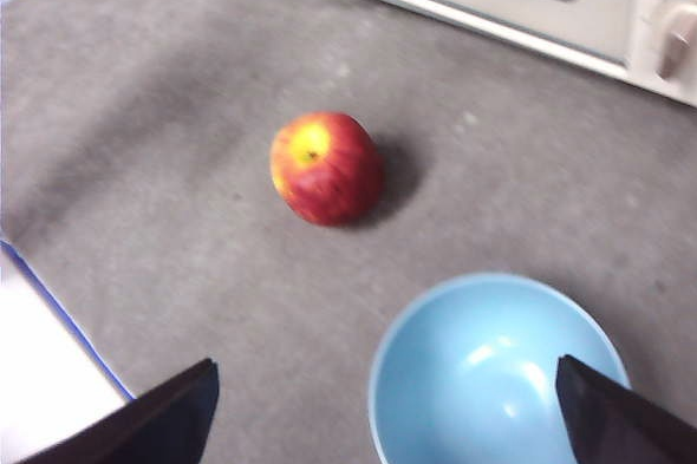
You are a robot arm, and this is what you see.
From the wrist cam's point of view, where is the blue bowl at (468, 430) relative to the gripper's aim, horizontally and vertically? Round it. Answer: right by 4 centimeters and down by 13 centimeters
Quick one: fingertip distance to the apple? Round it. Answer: around 23 centimeters
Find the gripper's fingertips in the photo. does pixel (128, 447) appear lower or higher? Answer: lower
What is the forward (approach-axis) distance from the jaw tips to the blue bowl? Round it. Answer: around 13 centimeters
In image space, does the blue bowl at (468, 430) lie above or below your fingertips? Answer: below
